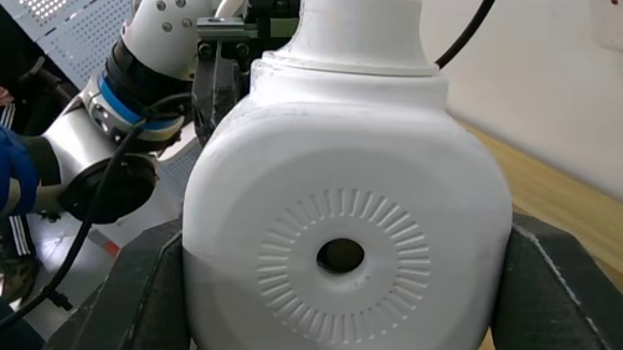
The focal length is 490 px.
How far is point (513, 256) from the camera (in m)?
0.085
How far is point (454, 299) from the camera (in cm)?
8.4
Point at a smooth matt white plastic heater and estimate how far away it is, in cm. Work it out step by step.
Position in the image: (346, 216)
Opposite edges: (189, 185), (510, 207)
Size in the image = √((510 - 189)² + (207 - 185)²) = 322 px
Actual size ≈ 5.5 cm
Distance = focal length · actual size / size in the image = 490 · 5.5 / 322 = 8.4 cm
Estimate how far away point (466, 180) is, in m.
0.079
